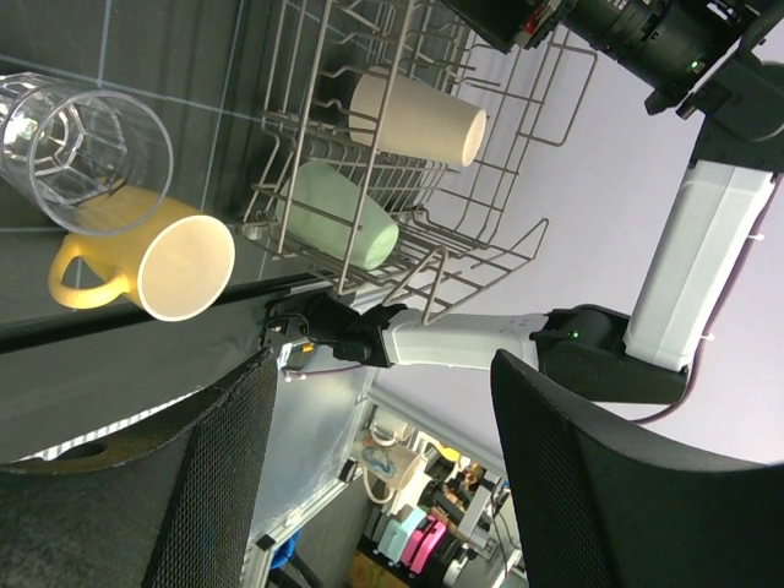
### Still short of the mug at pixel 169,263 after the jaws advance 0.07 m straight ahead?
yep

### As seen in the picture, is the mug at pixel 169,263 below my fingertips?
nope

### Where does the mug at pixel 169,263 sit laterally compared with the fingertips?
left: 0.146 m

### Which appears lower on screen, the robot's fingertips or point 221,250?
the robot's fingertips

